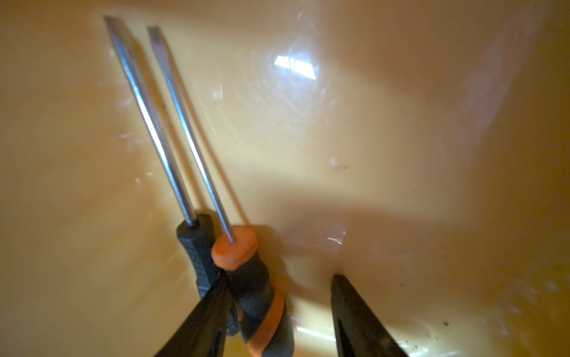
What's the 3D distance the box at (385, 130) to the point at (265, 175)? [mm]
They're about 44 mm apart.
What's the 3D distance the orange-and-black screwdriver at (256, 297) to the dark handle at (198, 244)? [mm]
They're about 34 mm apart.
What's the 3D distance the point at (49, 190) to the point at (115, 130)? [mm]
They're about 26 mm apart.
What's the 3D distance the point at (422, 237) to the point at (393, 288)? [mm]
They're about 28 mm apart.
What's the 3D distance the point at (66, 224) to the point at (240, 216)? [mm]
They're about 58 mm apart.
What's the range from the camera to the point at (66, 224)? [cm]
Approximately 6.7 cm.
